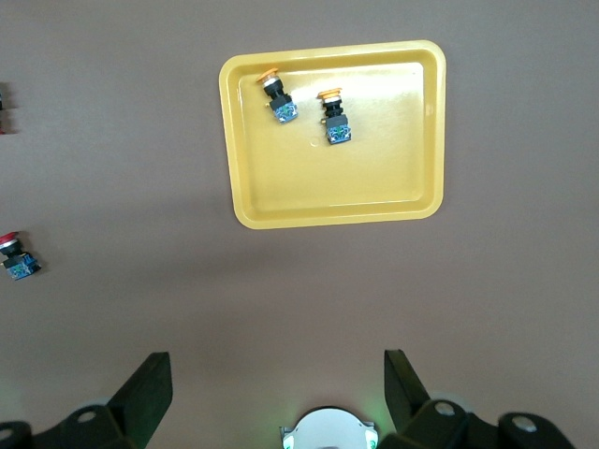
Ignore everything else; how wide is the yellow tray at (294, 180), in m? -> The span of the yellow tray at (294, 180) from edge to edge is 0.331 meters.
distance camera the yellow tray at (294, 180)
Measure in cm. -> From the lens, the yellow tray at (294, 180) is about 59.3 centimeters away.
